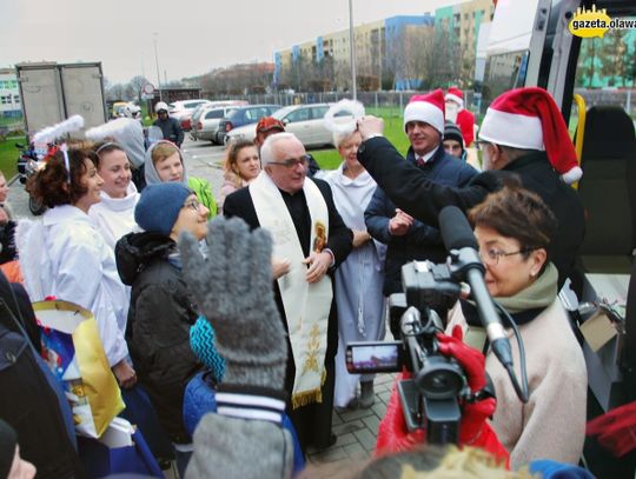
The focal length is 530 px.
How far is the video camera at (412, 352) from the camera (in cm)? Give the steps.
Opposite edges: (416, 261), (433, 443)
Actual span: about 36.3 cm
Span in pixels = sqrt((433 - 416)^2 + (443 - 261)^2) = 183 px
Depth = focal length * actual span / span in pixels = 530 * 36.3 / 183 = 105.1 cm
